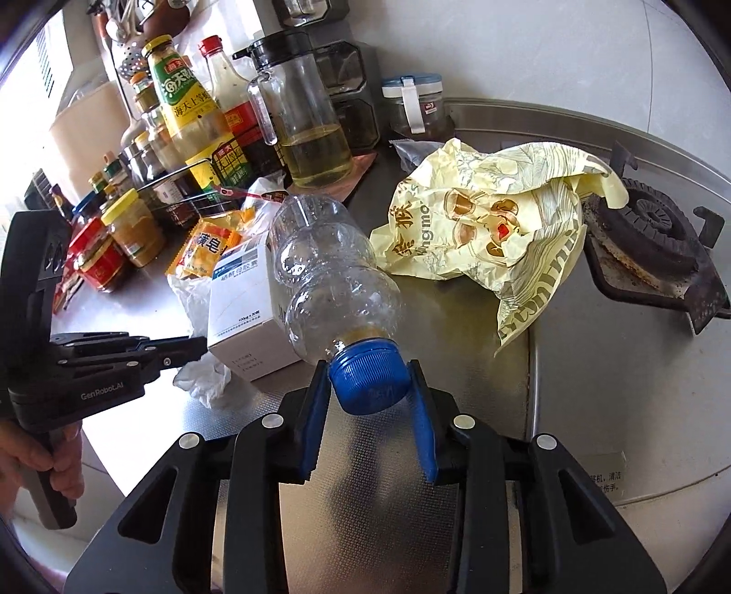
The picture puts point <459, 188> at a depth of 14 cm.
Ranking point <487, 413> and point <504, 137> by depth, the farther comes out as point <504, 137>.
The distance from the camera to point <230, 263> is 18 cm.
